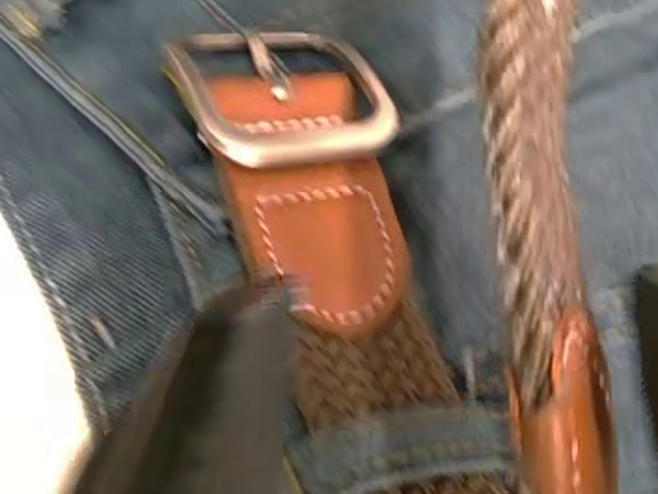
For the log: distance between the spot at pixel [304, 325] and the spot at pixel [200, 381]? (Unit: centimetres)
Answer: 5.8 cm
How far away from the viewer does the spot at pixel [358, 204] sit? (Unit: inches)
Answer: 5.7 in
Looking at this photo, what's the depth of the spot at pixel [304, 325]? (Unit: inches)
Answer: 5.2 in
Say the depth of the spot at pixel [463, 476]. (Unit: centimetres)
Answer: 11.7 cm
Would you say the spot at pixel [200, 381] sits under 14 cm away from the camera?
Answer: Yes
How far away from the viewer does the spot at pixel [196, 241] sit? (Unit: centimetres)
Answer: 14.9 cm
